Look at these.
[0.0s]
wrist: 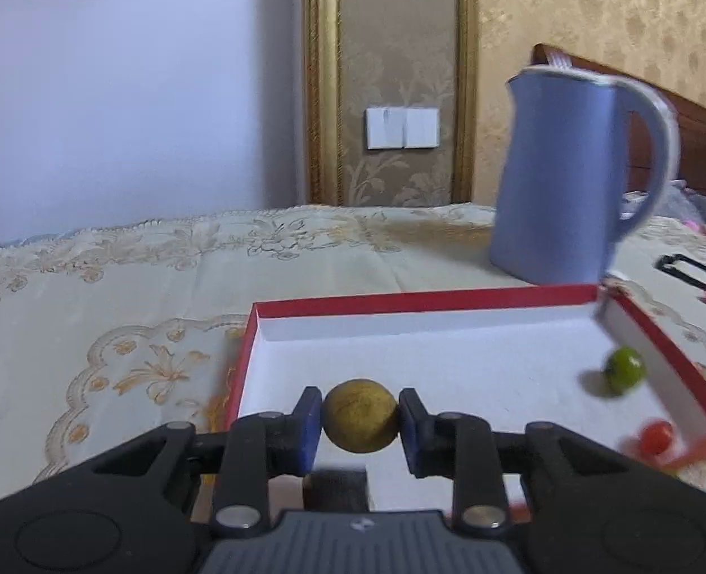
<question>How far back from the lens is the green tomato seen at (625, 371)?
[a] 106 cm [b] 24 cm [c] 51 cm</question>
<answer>[b] 24 cm</answer>
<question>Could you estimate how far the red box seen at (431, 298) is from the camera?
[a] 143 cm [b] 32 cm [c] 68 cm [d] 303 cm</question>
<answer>[b] 32 cm</answer>
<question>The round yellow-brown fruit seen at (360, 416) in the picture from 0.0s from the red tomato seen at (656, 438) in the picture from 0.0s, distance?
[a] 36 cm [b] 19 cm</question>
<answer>[b] 19 cm</answer>
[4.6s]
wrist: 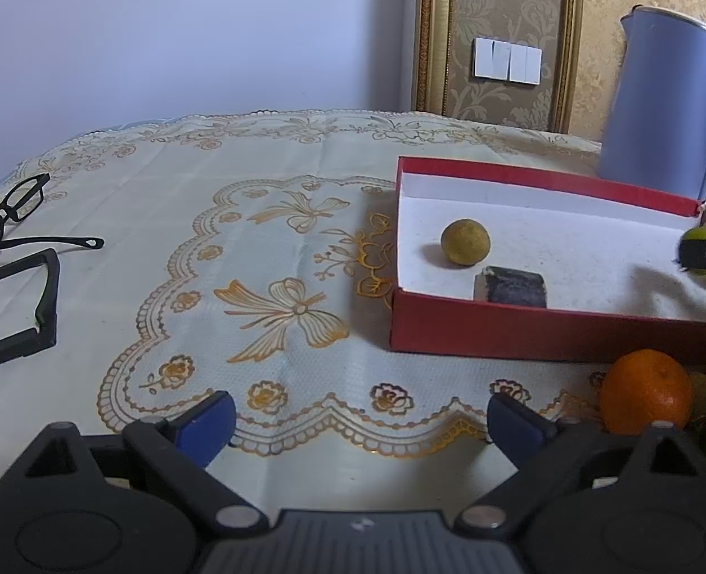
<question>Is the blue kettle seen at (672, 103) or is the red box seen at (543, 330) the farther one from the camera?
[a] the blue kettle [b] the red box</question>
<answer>[a] the blue kettle</answer>
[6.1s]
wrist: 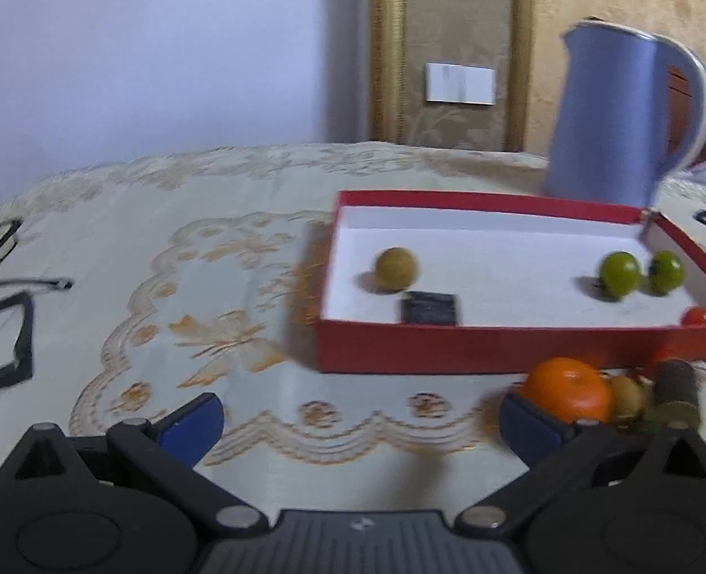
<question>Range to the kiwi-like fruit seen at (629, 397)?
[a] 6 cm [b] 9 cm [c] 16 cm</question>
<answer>[c] 16 cm</answer>
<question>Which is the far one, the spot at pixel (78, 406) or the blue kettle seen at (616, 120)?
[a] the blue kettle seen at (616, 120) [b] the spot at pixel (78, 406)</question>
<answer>[a] the blue kettle seen at (616, 120)</answer>
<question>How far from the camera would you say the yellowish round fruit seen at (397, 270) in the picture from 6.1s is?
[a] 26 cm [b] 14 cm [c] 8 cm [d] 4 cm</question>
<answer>[a] 26 cm</answer>
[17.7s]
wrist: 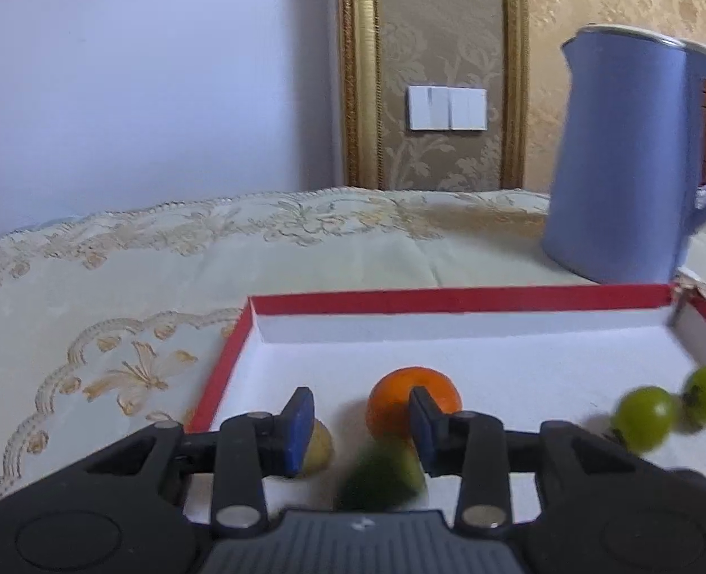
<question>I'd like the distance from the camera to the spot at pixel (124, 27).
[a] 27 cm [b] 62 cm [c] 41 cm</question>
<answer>[b] 62 cm</answer>
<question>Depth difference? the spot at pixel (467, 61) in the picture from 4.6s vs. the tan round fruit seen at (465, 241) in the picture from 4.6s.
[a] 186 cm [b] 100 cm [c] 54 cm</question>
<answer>[c] 54 cm</answer>
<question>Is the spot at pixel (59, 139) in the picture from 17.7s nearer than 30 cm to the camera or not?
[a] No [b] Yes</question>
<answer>[a] No</answer>
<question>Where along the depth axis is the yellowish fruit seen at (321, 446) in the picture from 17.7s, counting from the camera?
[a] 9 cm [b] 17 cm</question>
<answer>[b] 17 cm</answer>
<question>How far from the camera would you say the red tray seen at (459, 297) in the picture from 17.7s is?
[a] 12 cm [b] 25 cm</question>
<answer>[b] 25 cm</answer>
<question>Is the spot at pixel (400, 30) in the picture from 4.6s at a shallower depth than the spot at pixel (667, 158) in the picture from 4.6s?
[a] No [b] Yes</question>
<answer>[a] No</answer>
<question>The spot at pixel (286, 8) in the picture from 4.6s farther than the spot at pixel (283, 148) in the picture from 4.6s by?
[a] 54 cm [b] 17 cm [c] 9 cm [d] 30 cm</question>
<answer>[d] 30 cm</answer>
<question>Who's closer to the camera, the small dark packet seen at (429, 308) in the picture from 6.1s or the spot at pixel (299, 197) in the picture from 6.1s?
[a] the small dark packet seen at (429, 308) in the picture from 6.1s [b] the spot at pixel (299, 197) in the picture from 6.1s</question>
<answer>[a] the small dark packet seen at (429, 308) in the picture from 6.1s</answer>
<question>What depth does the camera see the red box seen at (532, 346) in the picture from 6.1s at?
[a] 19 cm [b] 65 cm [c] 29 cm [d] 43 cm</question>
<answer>[a] 19 cm</answer>
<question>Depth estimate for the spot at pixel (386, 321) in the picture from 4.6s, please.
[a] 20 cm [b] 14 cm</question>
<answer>[a] 20 cm</answer>
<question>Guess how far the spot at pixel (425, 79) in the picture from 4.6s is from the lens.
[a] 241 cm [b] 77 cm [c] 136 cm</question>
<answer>[b] 77 cm</answer>
